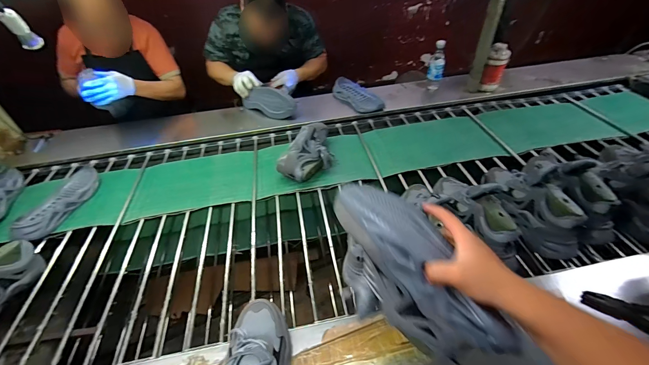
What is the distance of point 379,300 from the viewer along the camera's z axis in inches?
17.88

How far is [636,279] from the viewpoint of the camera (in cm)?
74.9

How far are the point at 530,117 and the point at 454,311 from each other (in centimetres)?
128.5

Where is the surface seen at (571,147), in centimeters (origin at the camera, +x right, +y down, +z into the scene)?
(91.7, -12.9, 112.8)

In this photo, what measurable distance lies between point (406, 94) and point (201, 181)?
97.1 centimetres

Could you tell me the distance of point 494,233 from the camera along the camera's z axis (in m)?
0.689

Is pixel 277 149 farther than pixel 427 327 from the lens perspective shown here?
Yes

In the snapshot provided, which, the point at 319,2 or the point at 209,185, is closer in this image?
the point at 209,185

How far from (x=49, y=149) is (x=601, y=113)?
2.365 meters

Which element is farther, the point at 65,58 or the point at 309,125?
the point at 65,58

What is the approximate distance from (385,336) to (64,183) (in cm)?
117.7

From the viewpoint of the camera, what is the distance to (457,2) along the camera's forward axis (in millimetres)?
2339

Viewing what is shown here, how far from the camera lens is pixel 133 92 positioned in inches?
49.33

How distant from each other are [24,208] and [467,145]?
1549 mm

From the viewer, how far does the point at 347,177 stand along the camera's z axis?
102.3 centimetres

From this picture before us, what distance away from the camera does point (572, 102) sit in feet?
4.468

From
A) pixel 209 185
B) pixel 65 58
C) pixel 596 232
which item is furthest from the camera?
pixel 65 58

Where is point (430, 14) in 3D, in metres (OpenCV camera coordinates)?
(0.853, -1.359, 2.449)

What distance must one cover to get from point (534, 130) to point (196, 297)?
1.446m

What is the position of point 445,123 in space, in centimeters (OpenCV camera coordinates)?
(51.8, -25.0, 129.4)

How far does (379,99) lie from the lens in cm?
131.4

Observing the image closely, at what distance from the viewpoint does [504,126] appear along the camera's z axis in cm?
131.7

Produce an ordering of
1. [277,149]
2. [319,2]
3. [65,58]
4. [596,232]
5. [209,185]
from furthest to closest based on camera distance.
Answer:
[319,2] > [65,58] > [277,149] > [209,185] > [596,232]
